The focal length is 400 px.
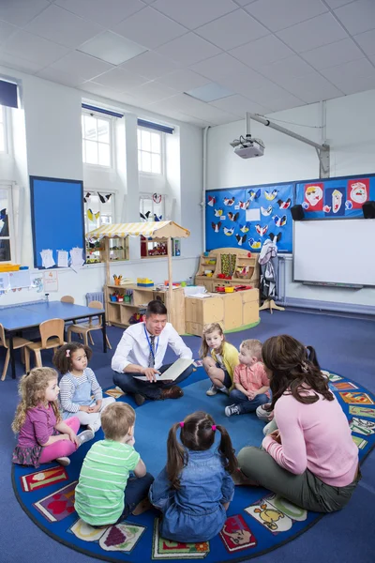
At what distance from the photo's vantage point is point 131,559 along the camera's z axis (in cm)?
184

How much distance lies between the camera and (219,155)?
8.62m

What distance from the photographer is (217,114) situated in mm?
7820

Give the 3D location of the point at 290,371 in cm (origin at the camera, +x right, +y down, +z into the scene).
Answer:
(51, 45, 200)

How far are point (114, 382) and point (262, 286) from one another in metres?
4.71

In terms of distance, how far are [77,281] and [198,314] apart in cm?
212

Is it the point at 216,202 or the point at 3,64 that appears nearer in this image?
the point at 3,64

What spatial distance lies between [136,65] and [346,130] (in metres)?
3.73

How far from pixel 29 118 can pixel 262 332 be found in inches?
182

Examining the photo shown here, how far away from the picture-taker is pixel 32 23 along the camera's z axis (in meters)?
4.41

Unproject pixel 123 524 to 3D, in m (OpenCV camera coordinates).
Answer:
(-0.33, 1.25, 2.06)

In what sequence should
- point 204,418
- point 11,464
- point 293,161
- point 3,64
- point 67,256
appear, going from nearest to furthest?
point 204,418 → point 11,464 → point 3,64 → point 67,256 → point 293,161

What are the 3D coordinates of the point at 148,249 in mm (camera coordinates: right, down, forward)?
(-777, -646, 7969)

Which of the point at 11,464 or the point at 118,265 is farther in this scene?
the point at 118,265

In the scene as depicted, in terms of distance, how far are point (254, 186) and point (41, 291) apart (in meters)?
4.63

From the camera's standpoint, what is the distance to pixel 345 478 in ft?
6.62

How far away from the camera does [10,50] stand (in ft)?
16.4

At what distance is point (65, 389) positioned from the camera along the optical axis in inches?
118

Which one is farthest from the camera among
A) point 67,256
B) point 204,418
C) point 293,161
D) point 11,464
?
point 293,161

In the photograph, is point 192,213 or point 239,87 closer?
point 239,87

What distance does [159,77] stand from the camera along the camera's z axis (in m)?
6.03

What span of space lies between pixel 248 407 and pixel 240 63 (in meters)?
4.66

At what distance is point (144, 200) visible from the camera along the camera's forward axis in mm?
8148
